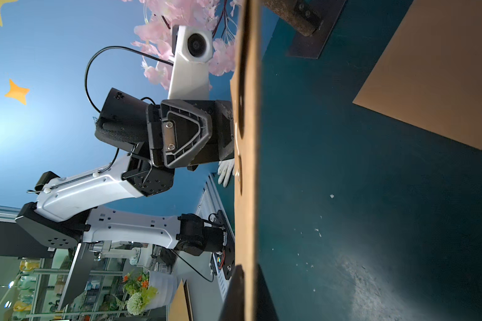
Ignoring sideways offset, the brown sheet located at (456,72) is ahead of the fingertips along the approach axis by 0.199 m.
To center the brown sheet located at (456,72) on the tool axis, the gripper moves 0.247 m to the right and 0.064 m up.
